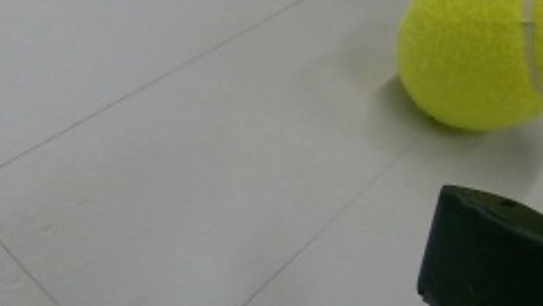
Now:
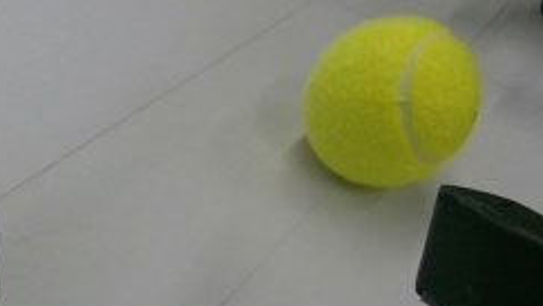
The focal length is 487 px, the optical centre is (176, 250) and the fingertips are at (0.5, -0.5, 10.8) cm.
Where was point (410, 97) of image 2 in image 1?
[536, 17]
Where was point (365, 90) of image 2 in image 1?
[482, 11]
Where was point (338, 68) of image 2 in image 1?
out of view
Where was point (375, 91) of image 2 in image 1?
[495, 12]
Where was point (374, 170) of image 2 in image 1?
[480, 106]
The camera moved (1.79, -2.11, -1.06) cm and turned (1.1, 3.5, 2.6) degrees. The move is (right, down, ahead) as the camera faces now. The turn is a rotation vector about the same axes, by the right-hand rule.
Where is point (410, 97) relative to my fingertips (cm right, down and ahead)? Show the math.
Match in image 1: (536, 17)
Lens distortion: small
With the camera's turn undone = (536, 17) rotated by (-1.1, -3.5, -2.6) degrees = (479, 23)
Shift in y = 23 - 97 = -74 px
Pixels from centre = 23 - 250 = -227 px
Depth = (focal length * move down - pixels from centre * move ahead) / shift = (487 * (-2.11) - (-227) * (-1.06)) / (-74) = (-1027.57 - 240.62) / (-74) = -1268.19 / (-74) = 17.1 cm
Right of the camera = (x - centre x) * depth / focal length = (410 - 176) * 17.1 / 487 = 8.2 cm
Down from the camera = (y - centre y) * depth / focal length = (97 - 250) * 17.1 / 487 = -5.4 cm
Offset = (right, down, depth) - fingertips = (8.2, -5.4, 17.1) - (0.5, -0.5, 10.8) = (7.7, -4.9, 6.3) cm
Would closing now pinch that exact spot? no
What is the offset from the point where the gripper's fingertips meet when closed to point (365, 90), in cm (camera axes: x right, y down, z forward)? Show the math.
Match in image 1: (482, 11)
Lens distortion: small
With the camera's turn undone = (482, 11) rotated by (-1.1, -3.5, -2.6) degrees = (429, 18)
Shift in y = 18 - 90 = -72 px
Pixels from centre = 18 - 250 = -232 px
Depth = (focal length * move down - pixels from centre * move ahead) / shift = (487 * (-2.11) - (-232) * (-1.06)) / (-72) = (-1027.57 - 245.92) / (-72) = -1273.49 / (-72) = 17.7 cm
Right of the camera = (x - centre x) * depth / focal length = (365 - 176) * 17.7 / 487 = 6.9 cm
Down from the camera = (y - centre y) * depth / focal length = (90 - 250) * 17.7 / 487 = -5.8 cm
Offset = (right, down, depth) - fingertips = (6.9, -5.8, 17.7) - (0.5, -0.5, 10.8) = (6.4, -5.3, 6.9) cm
Would closing now pinch that exact spot? no
